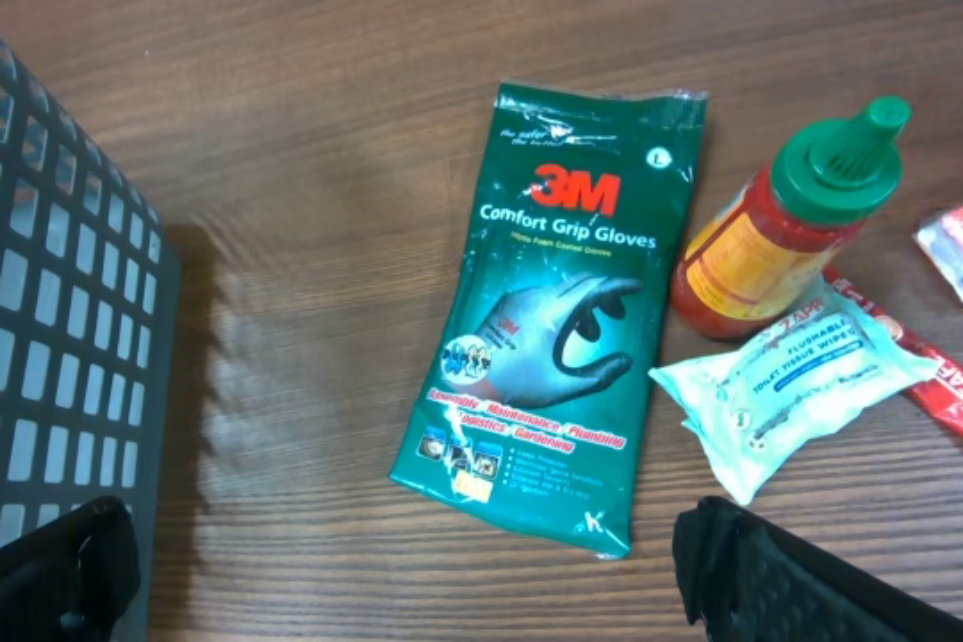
Nudging the green ribbed lid so it sits nearer the image's vertical centre line means moving it which way, left or right?
left
Nudging the bottle at (x=757, y=257) so it sits nearer the image's vertical centre line means moving it which way, left or right?
left
Mirror this picture across its vertical midline: is the green ribbed lid now right or left of centre?
left
